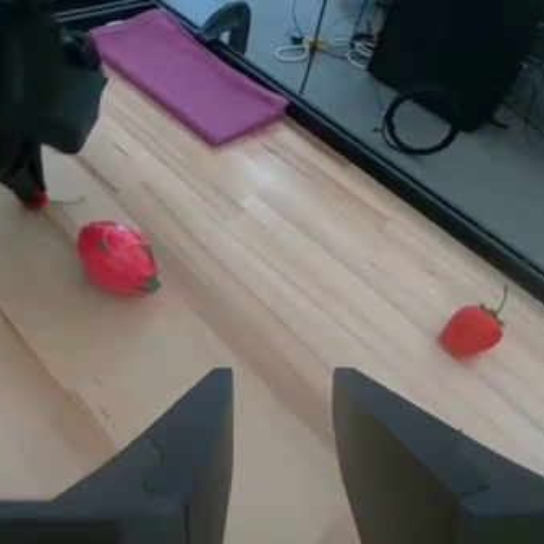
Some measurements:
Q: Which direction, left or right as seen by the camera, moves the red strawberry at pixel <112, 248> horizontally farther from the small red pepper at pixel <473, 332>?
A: left
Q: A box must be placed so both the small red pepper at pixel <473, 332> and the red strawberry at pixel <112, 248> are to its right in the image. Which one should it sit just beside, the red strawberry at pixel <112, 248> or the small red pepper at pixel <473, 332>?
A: the red strawberry
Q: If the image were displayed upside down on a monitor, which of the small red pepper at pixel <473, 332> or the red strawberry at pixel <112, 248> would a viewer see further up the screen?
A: the small red pepper
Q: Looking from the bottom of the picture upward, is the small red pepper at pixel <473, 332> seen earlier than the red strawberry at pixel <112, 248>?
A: yes
